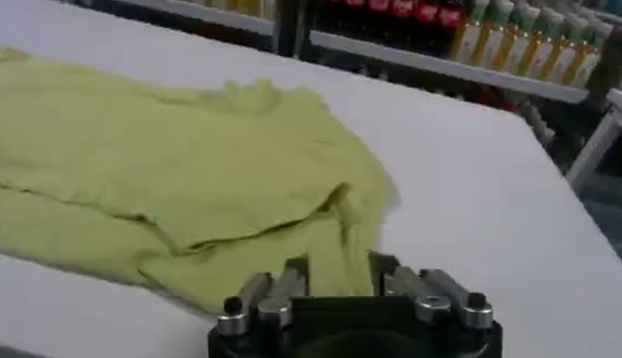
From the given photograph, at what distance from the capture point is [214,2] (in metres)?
1.17

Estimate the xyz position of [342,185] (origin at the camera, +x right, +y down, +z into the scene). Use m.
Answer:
(0.032, 0.007, 0.370)

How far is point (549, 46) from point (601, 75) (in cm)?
18.5

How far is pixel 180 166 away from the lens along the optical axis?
362 mm

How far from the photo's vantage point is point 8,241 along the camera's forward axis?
0.27 metres

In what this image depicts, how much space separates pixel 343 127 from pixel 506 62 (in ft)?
2.93

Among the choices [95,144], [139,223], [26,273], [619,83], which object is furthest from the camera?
[619,83]

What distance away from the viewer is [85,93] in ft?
1.49

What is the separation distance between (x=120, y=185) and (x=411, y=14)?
1.04m

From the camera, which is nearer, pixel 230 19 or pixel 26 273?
pixel 26 273

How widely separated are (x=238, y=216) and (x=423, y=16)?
1.02 metres

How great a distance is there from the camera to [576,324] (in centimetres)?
28.5

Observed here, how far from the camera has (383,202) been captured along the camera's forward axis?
0.38 m

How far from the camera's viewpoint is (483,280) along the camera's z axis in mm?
310

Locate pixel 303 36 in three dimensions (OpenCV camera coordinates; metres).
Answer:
(-0.021, -0.426, 1.125)

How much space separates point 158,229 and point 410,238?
216 millimetres

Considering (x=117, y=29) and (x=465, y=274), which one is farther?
(x=117, y=29)

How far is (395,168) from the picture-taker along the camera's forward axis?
1.438ft

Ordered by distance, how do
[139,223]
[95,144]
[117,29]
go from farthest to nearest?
[117,29] → [95,144] → [139,223]

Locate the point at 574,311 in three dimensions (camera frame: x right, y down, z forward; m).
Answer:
(0.224, 0.112, 0.297)

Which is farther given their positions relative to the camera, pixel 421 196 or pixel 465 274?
pixel 421 196

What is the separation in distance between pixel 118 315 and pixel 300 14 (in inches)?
39.20

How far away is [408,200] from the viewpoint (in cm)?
39.0
